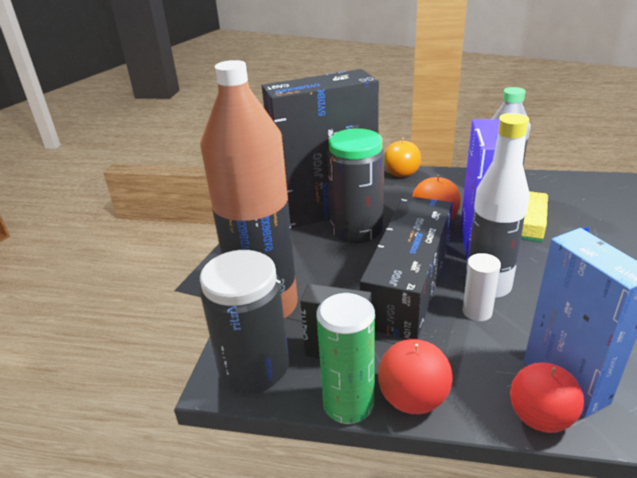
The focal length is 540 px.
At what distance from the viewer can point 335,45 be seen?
14.455 feet

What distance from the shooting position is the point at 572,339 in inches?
20.64

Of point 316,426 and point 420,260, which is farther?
point 420,260

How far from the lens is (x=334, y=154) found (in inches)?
29.43

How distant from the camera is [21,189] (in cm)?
258.0

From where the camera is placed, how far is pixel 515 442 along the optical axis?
20.59 inches

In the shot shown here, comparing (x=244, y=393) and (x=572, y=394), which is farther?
(x=244, y=393)

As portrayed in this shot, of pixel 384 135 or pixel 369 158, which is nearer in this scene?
pixel 369 158

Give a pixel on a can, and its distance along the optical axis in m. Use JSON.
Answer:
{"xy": [346, 357], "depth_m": 0.492}

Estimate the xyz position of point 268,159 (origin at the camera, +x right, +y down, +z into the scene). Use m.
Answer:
(-0.052, -0.083, 0.565)

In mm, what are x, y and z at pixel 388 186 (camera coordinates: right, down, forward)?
(124, -94, 957)

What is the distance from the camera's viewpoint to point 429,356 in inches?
20.92

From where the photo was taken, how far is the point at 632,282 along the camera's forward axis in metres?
0.45

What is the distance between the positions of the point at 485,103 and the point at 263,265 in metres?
2.94

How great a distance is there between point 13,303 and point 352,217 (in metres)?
1.56

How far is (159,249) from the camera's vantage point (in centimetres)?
209.1

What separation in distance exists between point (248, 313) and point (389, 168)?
517 millimetres

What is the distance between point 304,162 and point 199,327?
1056 millimetres
